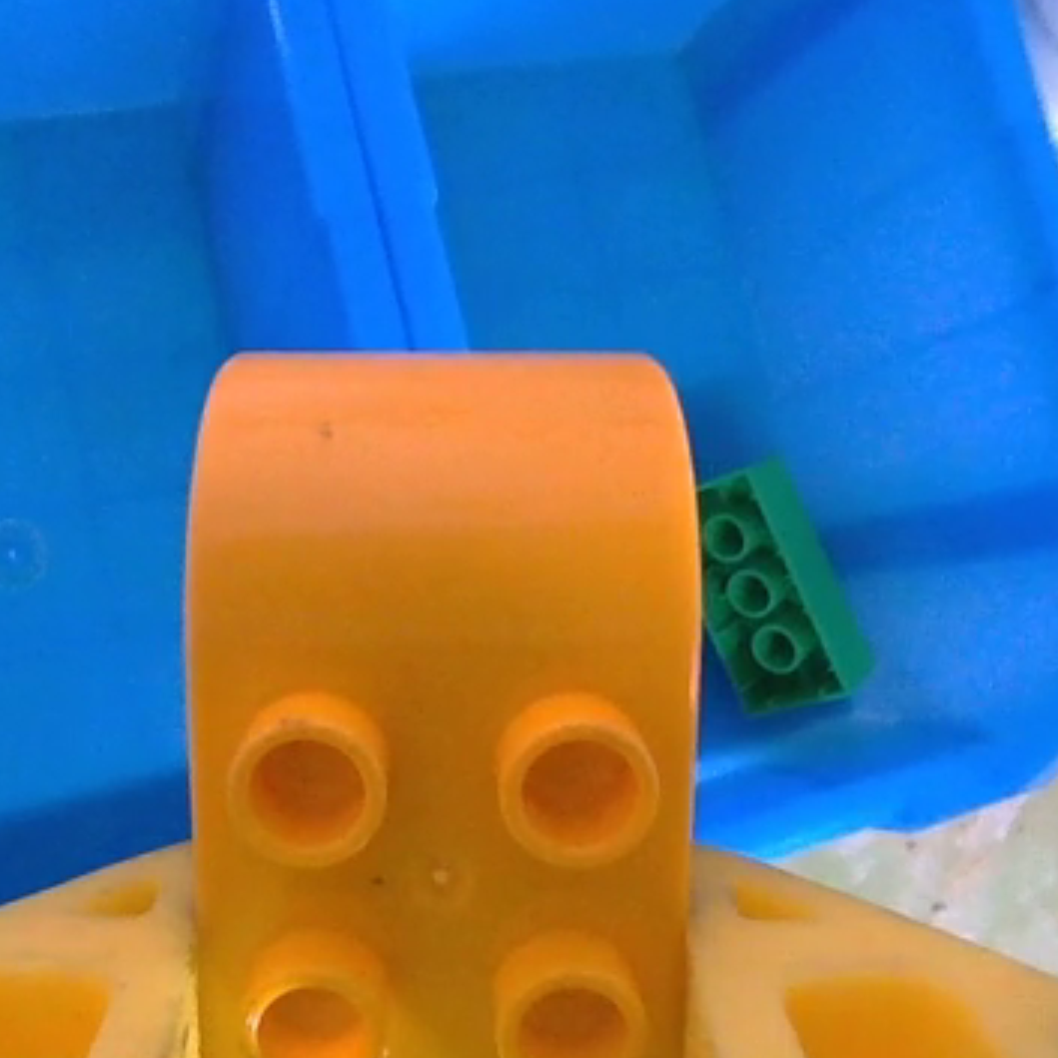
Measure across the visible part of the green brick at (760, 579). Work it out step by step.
Real span ~ 6.4 cm
Edge pixels: (714, 483), (818, 699)
Span in the image = sqrt((818 - 714)**2 + (699 - 483)**2) = 240 px
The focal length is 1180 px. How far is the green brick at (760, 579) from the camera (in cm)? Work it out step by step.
Depth = focal length * real span / span in the image = 1180 * 6.4 / 240 = 31.5 cm
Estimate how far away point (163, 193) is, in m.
0.308
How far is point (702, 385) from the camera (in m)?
0.339
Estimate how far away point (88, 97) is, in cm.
29.8
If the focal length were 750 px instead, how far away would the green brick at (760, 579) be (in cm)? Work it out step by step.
Depth = focal length * real span / span in the image = 750 * 6.4 / 240 = 20.0 cm
